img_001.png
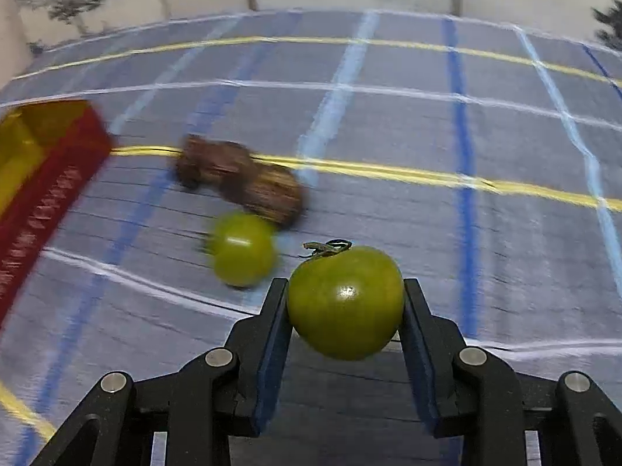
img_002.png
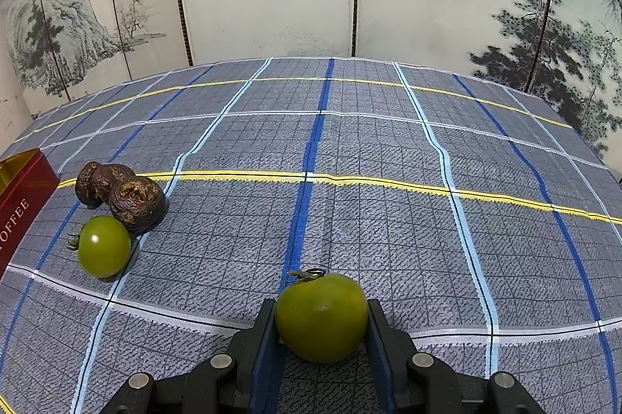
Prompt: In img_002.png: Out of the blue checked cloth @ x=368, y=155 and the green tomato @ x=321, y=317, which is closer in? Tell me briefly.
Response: The green tomato sits closer.

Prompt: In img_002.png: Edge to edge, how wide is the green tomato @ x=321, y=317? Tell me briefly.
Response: Approximately 35 mm.

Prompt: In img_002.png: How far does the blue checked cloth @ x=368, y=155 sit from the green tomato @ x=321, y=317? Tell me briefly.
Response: Straight line: 148 mm.

